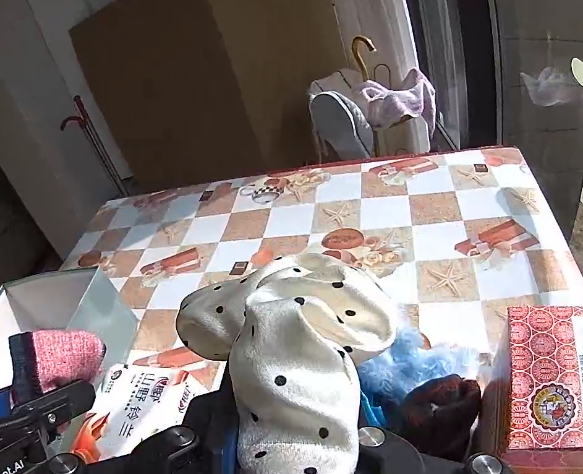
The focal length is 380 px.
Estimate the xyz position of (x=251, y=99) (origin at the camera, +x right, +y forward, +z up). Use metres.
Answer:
(-0.113, 1.074, 0.404)

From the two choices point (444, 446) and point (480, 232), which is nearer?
point (444, 446)

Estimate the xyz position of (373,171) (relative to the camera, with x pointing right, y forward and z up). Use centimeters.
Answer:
(12.4, 56.9, 10.0)

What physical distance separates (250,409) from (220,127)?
3.781 ft

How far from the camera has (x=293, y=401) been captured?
0.077 meters

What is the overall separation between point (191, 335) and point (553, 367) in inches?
6.11

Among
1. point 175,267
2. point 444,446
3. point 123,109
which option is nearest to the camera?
point 444,446

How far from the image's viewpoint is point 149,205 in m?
0.678

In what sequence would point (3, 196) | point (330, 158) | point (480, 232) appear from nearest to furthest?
1. point (480, 232)
2. point (330, 158)
3. point (3, 196)

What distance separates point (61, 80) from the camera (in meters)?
1.230

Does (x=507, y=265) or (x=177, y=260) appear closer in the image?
(x=507, y=265)

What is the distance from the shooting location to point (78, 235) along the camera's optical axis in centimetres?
138.0

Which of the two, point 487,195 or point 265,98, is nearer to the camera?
point 487,195

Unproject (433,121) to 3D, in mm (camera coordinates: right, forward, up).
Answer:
(387, 966, 319)

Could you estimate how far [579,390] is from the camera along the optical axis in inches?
4.80

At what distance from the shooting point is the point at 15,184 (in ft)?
4.064

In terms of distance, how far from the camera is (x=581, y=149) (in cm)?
86.7

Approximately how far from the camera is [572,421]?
0.114 meters

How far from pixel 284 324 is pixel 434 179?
0.490m

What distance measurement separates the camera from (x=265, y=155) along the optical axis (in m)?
1.174

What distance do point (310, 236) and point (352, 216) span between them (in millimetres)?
62

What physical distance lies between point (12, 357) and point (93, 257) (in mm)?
481

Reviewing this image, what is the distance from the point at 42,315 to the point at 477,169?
2.202ft
